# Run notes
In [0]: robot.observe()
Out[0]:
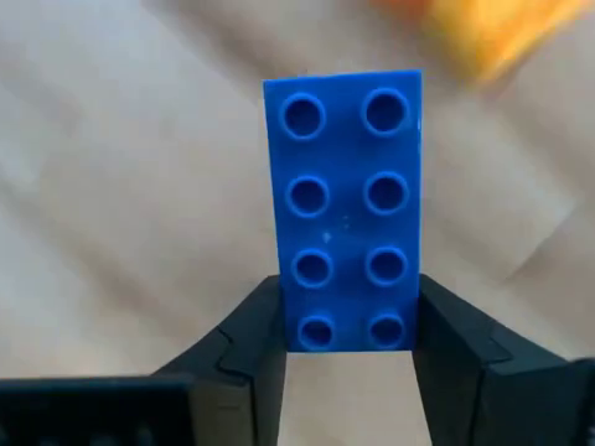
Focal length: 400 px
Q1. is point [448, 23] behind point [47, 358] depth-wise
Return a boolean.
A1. False

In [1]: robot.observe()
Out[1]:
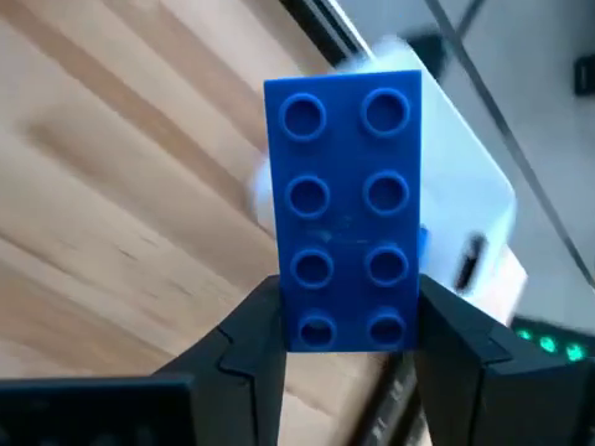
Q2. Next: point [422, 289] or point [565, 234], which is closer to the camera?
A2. Point [422, 289].

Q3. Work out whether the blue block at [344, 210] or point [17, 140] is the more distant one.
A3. Point [17, 140].

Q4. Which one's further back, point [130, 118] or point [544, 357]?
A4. Point [130, 118].

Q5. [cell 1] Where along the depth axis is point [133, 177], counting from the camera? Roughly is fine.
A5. Around 244 mm.

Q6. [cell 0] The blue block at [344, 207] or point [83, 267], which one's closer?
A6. The blue block at [344, 207].

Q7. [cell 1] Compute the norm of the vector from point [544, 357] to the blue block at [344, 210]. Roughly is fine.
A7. Around 45 mm.

